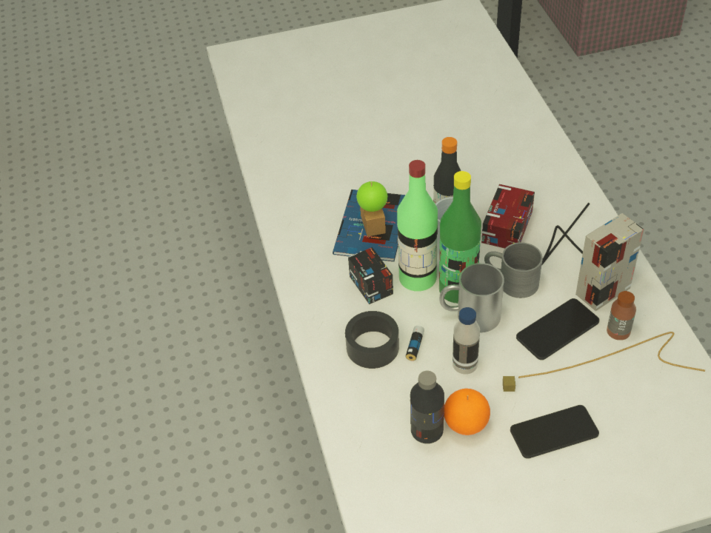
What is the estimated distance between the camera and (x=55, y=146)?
10.753ft

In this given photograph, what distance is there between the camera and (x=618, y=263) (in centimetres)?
186.1

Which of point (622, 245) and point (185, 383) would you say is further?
point (185, 383)

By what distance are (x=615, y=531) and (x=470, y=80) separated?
120.8cm

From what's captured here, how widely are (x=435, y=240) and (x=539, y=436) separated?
419 mm

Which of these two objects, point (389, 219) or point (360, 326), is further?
point (389, 219)

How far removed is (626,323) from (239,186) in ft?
5.14

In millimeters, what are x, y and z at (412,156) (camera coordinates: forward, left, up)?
(2256, -129, 248)

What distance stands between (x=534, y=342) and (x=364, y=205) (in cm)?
44.3

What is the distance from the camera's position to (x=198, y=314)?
2.76 metres

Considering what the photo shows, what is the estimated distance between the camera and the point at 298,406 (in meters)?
2.54

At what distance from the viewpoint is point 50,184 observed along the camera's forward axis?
3152 mm

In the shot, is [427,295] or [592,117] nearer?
[427,295]

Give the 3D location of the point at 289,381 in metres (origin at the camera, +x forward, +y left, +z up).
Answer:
(2.593, 0.172, -0.298)

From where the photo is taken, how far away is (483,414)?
1.71 meters

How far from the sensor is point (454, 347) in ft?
5.94

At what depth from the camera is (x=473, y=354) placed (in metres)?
1.80

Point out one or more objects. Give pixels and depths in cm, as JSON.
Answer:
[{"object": "block", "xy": [509, 383], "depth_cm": 180.0}, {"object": "battery", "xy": [415, 343], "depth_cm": 187.3}]
